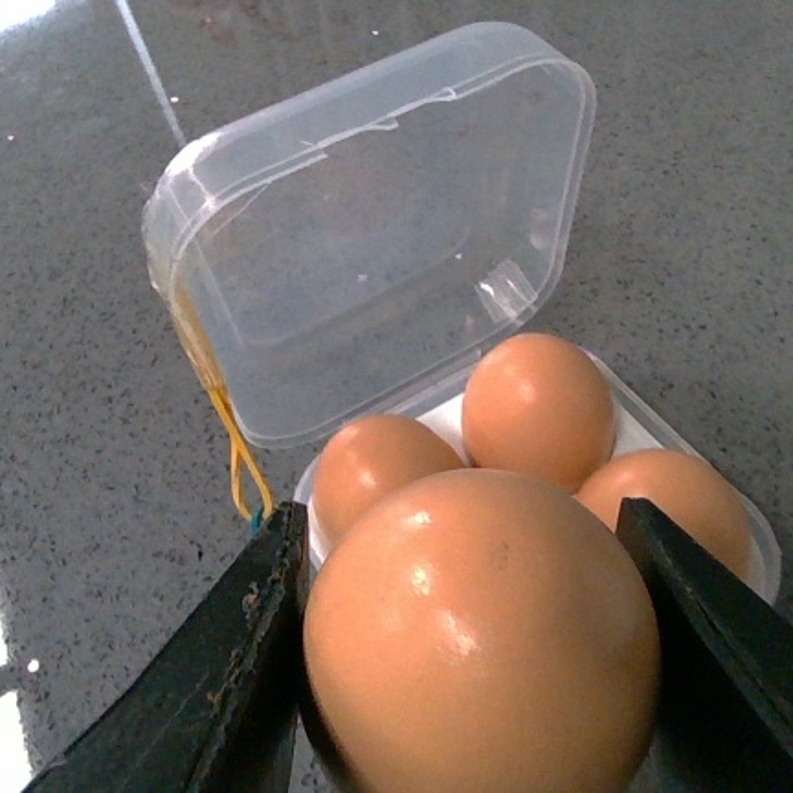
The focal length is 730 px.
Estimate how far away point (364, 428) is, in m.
0.183
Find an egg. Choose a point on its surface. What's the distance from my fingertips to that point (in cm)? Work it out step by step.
Where the fingertips would meet: at (444, 525), depth ≈ 10.0 cm
Egg: at (481, 636), depth ≈ 7.1 cm
Ahead = object depth - fingertip depth = 7.1 - 10.0 = -2.9 cm
Right of the fingertips ≈ 0.1 cm
Down from the fingertips ≈ 0.4 cm
Straight-line distance = √(ahead² + right² + down²) = √((-2.9)² + 0.1² + 0.4²) = 2.9 cm
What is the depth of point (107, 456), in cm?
26.7
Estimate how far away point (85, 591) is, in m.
0.233
